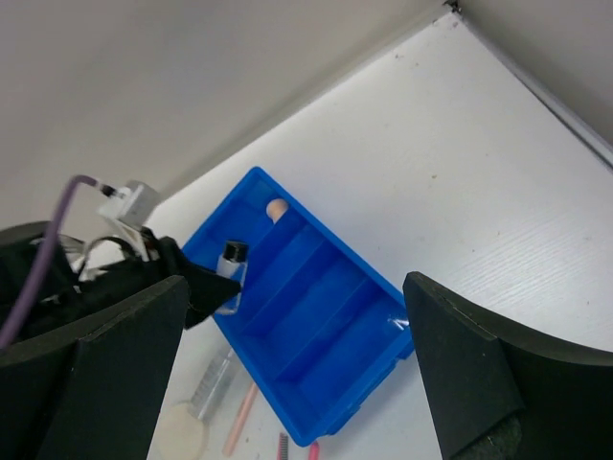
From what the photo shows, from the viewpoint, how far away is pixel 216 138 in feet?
2.392

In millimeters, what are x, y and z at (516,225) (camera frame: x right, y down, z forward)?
(256, -9, 463)

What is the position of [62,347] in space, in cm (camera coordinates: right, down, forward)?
(-5.2, 2.4, 7.9)

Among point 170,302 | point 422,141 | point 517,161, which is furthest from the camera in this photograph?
point 422,141

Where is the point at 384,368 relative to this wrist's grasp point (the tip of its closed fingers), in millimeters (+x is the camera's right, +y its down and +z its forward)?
(85, 123, 246)

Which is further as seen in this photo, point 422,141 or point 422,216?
point 422,141

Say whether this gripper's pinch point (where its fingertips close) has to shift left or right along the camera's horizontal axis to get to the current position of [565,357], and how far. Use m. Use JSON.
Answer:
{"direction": "right", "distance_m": 0.049}

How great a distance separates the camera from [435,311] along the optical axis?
0.112m

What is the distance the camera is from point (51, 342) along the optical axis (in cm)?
8.4

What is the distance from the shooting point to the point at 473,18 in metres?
0.613

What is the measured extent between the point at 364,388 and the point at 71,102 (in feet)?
1.920

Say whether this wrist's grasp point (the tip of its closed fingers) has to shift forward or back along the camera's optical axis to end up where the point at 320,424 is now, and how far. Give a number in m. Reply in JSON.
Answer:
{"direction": "forward", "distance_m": 0.252}

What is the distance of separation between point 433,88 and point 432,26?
5.17 inches

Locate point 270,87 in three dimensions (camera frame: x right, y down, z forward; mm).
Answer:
(-68, -261, 679)

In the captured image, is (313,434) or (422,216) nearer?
(313,434)

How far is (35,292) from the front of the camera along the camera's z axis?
0.301m

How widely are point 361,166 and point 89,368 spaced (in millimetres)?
543

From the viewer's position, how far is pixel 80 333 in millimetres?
90

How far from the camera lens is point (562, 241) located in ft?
1.426

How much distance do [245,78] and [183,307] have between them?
582 millimetres

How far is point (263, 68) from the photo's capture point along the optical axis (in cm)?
64.2

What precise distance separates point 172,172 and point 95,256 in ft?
0.875

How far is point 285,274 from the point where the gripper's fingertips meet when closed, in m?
0.435

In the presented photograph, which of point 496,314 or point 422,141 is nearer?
point 496,314

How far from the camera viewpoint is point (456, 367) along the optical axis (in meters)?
0.097

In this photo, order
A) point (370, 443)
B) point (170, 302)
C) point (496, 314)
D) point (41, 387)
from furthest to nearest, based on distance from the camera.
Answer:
point (370, 443) → point (170, 302) → point (496, 314) → point (41, 387)

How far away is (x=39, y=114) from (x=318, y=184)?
0.442 meters
